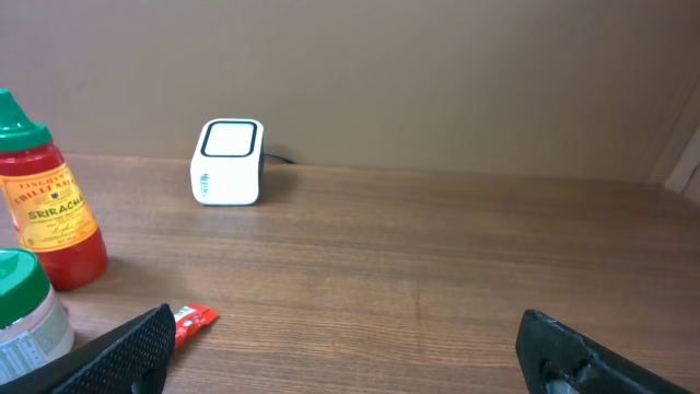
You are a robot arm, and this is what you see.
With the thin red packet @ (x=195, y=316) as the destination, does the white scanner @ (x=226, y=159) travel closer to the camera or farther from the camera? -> Closer.
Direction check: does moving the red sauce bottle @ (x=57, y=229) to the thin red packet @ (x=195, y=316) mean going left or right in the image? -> Right.
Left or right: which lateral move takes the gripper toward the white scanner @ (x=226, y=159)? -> Left.
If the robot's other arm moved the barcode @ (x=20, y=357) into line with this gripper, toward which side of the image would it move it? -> Right.
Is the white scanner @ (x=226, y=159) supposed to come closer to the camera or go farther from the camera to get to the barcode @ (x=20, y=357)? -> Closer.
